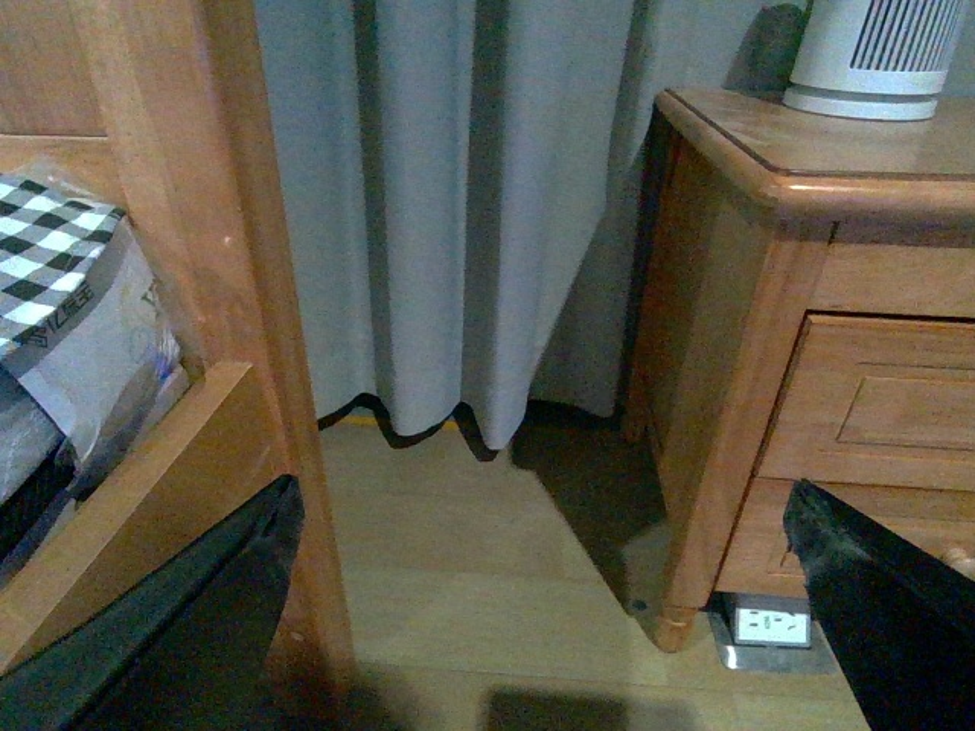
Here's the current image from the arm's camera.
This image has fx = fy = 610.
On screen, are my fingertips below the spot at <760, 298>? yes
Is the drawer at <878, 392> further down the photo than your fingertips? no
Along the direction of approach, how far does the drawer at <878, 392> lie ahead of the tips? 28.8 cm
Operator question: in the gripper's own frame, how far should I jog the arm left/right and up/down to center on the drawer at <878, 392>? 27.0 cm right and 15.6 cm down
